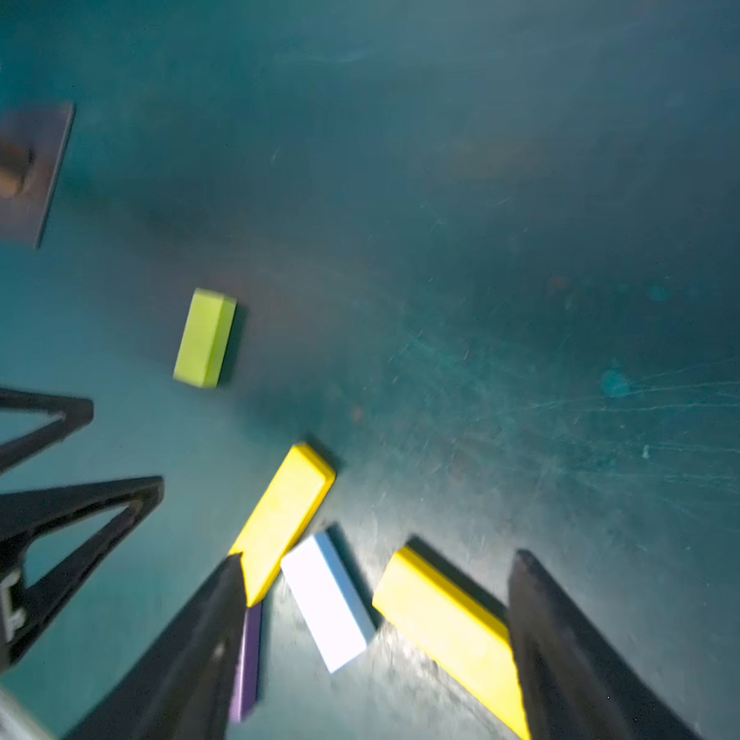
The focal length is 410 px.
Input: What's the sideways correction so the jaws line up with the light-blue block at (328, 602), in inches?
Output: Close to 0.9in to the left.
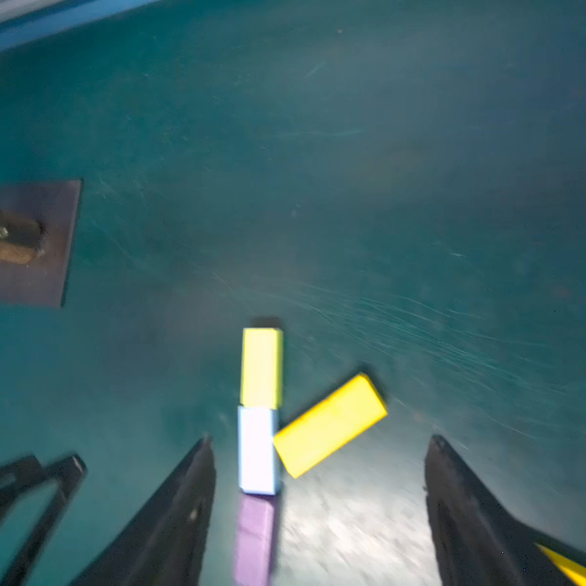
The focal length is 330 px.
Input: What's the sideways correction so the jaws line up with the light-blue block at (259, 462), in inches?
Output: Close to 1.8in to the left.
